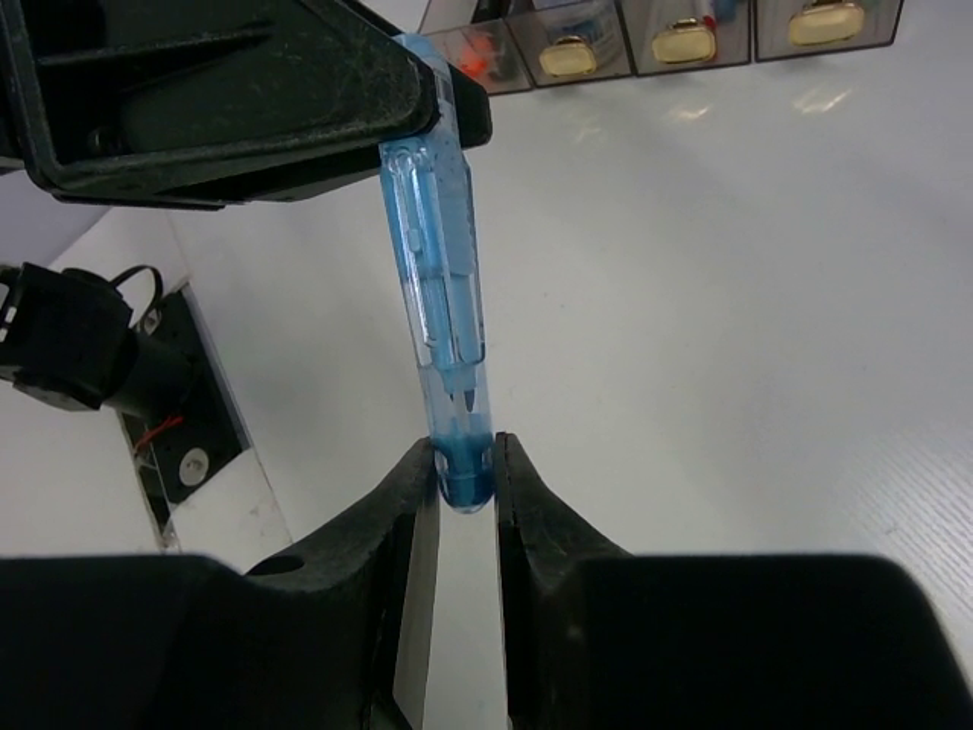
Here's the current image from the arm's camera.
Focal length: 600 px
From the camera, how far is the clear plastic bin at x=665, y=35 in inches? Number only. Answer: 14.6
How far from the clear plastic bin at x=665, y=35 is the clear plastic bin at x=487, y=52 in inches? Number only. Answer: 5.1
